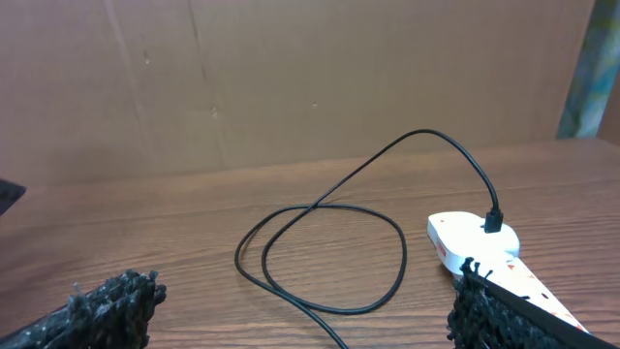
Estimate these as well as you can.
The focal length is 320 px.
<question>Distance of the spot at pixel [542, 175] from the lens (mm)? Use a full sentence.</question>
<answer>The spot at pixel [542, 175] appears at a camera distance of 500 millimetres.</answer>
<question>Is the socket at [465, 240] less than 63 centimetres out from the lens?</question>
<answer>Yes.</answer>
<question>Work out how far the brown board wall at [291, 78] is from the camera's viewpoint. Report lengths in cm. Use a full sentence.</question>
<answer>Along the camera's viewing axis, the brown board wall at [291, 78] is 57.4 centimetres out.</answer>
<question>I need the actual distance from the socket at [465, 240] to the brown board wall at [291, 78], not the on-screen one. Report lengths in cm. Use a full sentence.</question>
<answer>From the socket at [465, 240] to the brown board wall at [291, 78] it is 40.6 centimetres.</answer>
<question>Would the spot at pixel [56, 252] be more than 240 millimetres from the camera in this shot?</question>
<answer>Yes.</answer>
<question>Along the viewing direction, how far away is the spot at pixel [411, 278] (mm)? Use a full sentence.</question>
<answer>Along the camera's viewing axis, the spot at pixel [411, 278] is 333 millimetres out.</answer>
